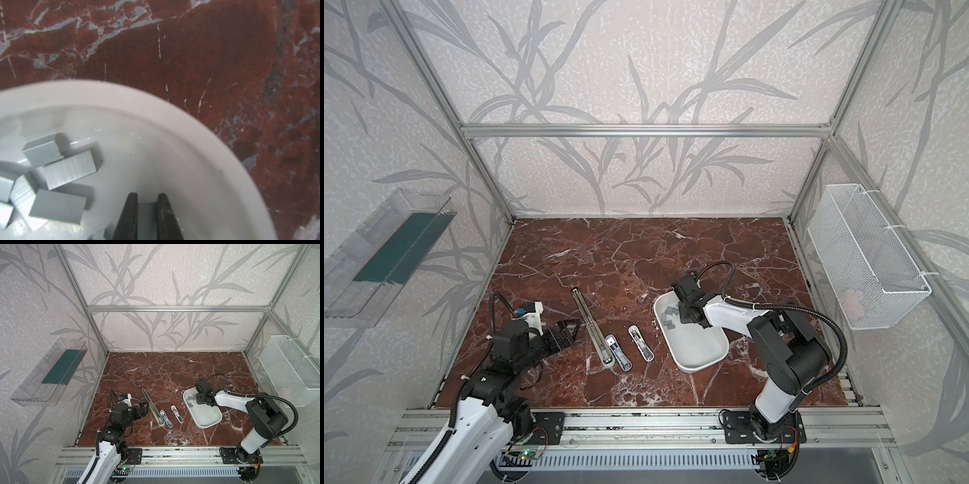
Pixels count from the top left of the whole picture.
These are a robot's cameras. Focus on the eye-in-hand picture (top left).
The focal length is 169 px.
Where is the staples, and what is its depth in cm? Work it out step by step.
Position in the image: (69, 171)
Edges: (45, 178), (93, 161)
Size in pixels = √((93 - 45)² + (178 - 161)²) = 51 px
Real size ≈ 2.8 cm
Distance = focal length · real size / size in pixels = 169 · 2.8 / 51 = 9.3 cm
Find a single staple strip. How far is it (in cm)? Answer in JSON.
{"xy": [146, 223], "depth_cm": 9.4}
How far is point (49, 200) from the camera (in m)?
0.091
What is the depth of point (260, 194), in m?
0.110
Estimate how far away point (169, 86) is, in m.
0.108
